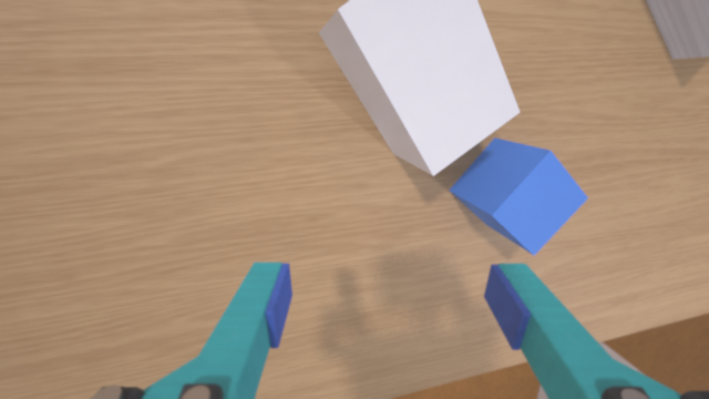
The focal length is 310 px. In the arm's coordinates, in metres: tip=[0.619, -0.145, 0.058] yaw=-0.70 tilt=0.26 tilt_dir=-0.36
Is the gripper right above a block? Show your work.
Block: at (423, 74)
Going straight down, the gripper lands at: (331, 184)
Error right in the picture ≈ 0.029 m
Error up in the picture ≈ 0.060 m
Picture right, in the arm's axes = (cos(yaw), sin(yaw)) = (cos(-0.70), sin(-0.70)) = (0.765, -0.644)
Picture up, in the arm's axes = (-sin(yaw), cos(yaw)) = (0.644, 0.765)
Move = error right × picture right + error up × picture up = 0.029 × (0.765, -0.644) + 0.060 × (0.644, 0.765) = (0.061, 0.027) m
New position = tip + move = (0.619, -0.145) + (0.061, 0.027) = (0.680, -0.118) m
Length of the move = √(0.061² + 0.027²) = 0.067 m
Lined up (within 0.02 m)? 0.067 ≥ 0.02, so no
